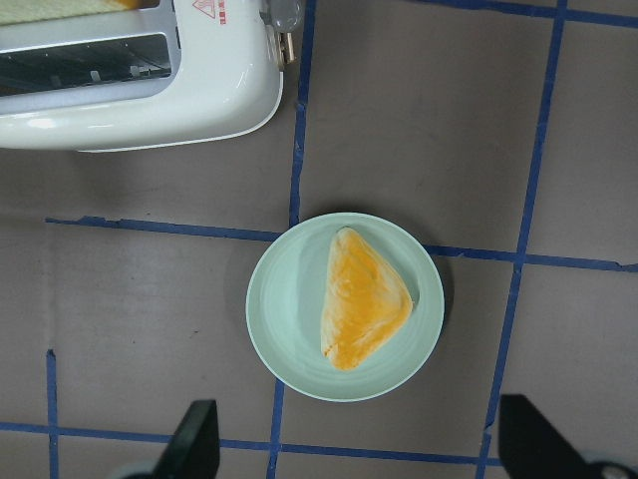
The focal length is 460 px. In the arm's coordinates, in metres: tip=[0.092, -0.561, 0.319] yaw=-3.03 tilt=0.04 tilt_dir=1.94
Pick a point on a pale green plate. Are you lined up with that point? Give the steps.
Pale green plate: pixel (288, 339)
Where the gripper would land: (331, 260)
Gap right in the image ≈ -0.046 m
Gap up in the image ≈ -0.089 m
Image right, in the arm's axes = (cos(yaw), sin(yaw)) = (cos(-3.03), sin(-3.03)) = (-0.994, -0.111)
Image up, in the arm's axes = (-sin(yaw), cos(yaw)) = (0.111, -0.994)
Move = gap right · image right + gap up · image up = -0.046 · (-0.994, -0.111) + (-0.089) · (0.111, -0.994) = (0.036, 0.094) m
Target = tip + move = (0.092, -0.561) + (0.036, 0.094) = (0.128, -0.467) m
Distance to move = √(0.036² + 0.094²) = 0.101 m
Lined up (within 0.02 m)? 0.101 ≥ 0.02, so no
